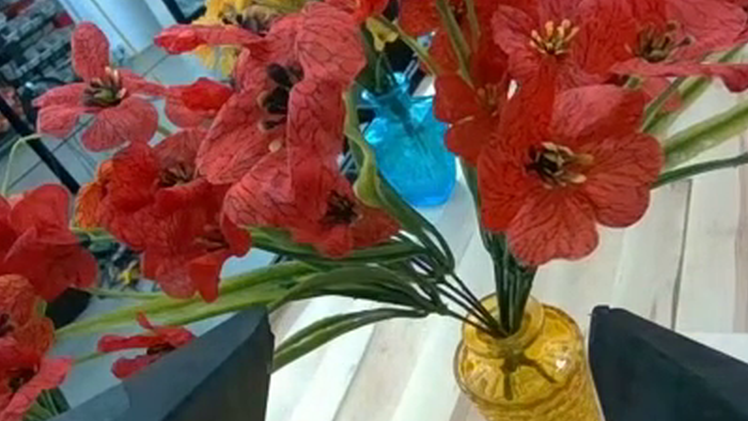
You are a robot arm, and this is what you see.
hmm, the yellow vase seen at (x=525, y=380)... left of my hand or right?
right
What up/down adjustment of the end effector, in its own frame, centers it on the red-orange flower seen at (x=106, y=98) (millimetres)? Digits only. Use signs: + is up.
33
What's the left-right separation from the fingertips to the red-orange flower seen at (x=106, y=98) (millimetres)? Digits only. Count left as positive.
79
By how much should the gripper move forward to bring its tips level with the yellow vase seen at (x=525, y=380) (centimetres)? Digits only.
17.2
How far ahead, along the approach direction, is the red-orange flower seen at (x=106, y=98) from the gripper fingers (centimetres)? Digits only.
5.7
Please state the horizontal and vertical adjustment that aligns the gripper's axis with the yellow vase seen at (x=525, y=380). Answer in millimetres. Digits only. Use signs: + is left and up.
-66, -127
